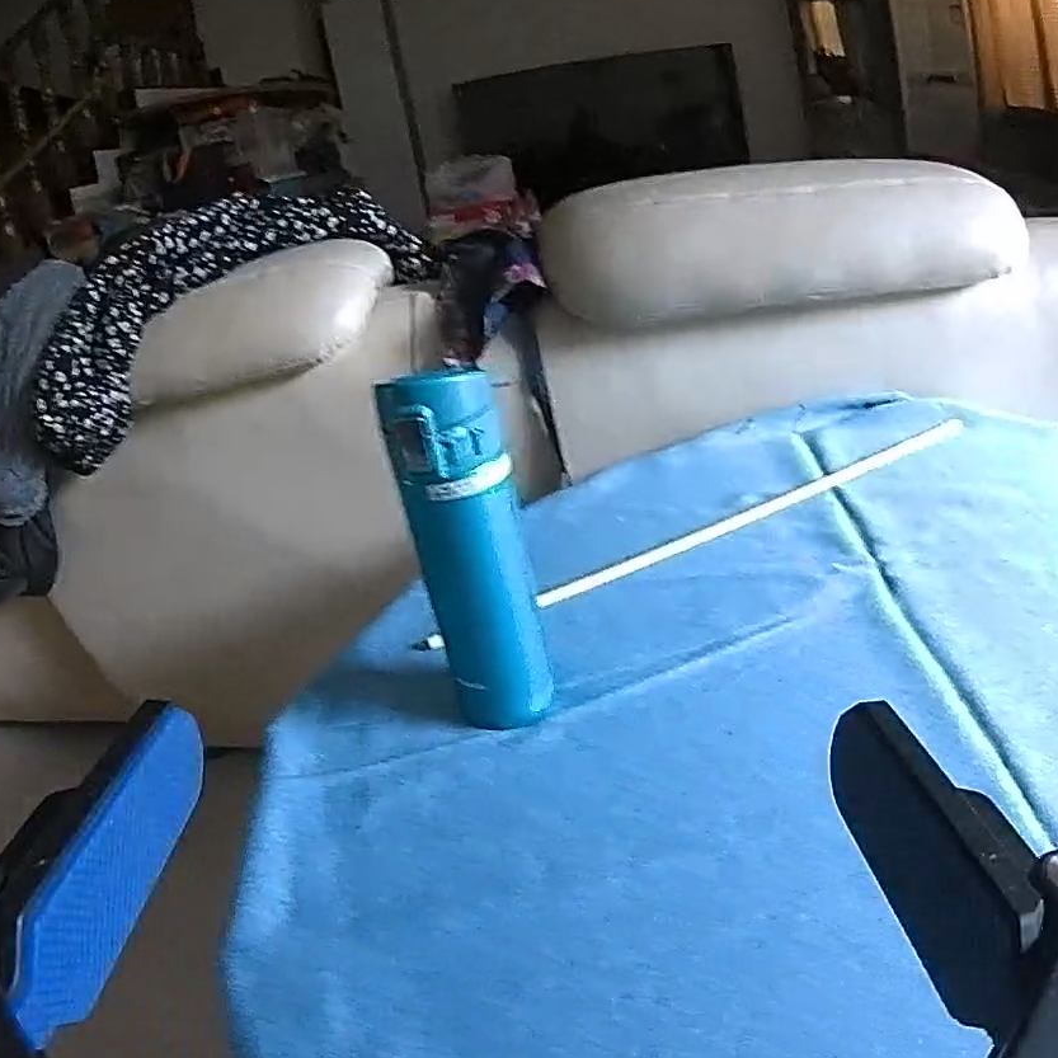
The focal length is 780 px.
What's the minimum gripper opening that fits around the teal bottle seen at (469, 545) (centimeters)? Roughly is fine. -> Around 6 centimeters across.
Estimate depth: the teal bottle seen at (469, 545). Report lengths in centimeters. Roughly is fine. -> Depth: 42 centimeters.
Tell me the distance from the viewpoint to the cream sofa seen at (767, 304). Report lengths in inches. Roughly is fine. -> 29 inches.
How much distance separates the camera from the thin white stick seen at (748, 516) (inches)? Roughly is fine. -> That's 25 inches.
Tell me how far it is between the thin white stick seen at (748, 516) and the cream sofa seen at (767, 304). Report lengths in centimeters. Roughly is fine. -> The distance is about 23 centimeters.
